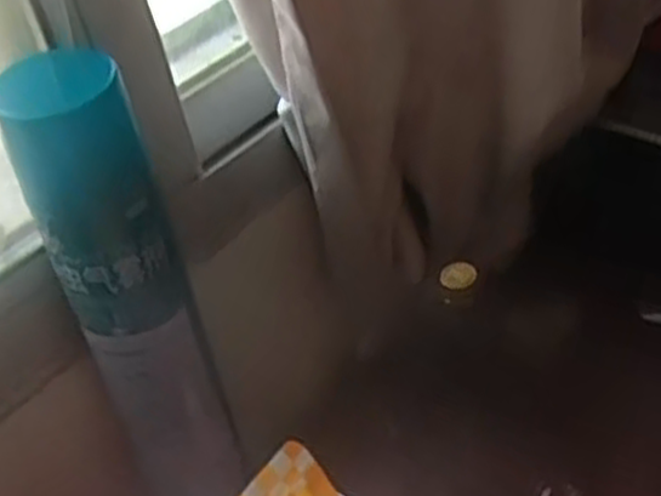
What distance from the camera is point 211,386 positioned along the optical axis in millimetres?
578

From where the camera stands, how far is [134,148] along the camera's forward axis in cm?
46.8

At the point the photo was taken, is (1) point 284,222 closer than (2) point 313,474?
No

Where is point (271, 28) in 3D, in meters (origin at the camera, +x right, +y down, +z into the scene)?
(-0.035, -0.131, 0.570)

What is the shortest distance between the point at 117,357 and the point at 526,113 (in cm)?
32.7

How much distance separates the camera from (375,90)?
1.951ft

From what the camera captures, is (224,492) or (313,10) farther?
(224,492)

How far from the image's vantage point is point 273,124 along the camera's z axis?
24.78 inches

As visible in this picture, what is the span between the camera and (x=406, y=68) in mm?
592

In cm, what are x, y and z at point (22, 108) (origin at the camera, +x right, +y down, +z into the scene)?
(-13.9, -6.3, 44.0)

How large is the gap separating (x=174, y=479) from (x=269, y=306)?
0.642 ft

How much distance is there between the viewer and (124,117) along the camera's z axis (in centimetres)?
46.0

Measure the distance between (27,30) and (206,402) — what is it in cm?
23.5

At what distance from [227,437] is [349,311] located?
0.566 ft

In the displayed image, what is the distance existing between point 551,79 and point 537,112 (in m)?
0.030

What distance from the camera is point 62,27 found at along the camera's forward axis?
485 mm

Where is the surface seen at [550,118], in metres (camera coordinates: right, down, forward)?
(0.158, -0.094, 0.672)

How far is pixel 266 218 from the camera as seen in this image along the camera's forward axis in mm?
702

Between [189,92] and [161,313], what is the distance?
203 millimetres

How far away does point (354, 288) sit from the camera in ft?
2.335

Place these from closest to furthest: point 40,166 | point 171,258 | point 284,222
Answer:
point 40,166, point 171,258, point 284,222

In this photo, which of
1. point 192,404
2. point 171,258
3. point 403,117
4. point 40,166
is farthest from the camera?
point 403,117

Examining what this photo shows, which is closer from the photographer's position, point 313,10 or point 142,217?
point 142,217
